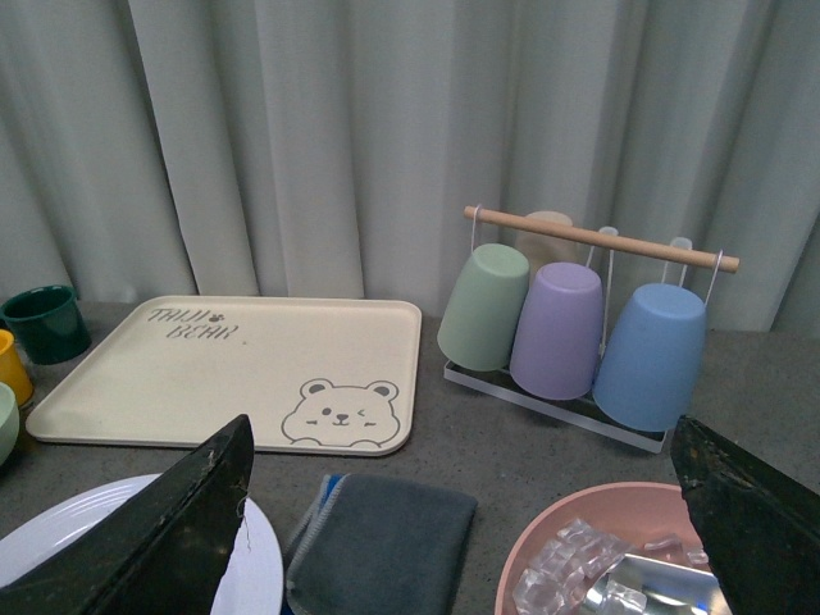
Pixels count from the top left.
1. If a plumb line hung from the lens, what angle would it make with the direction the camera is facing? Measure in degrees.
60 deg.
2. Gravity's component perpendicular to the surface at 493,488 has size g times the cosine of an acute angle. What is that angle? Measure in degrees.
0 deg.
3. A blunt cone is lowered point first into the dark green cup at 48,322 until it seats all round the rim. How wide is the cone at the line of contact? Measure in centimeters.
6.9 cm.
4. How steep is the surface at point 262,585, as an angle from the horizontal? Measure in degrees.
22 deg.
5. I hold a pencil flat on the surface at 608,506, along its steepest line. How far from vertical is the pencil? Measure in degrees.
12 deg.
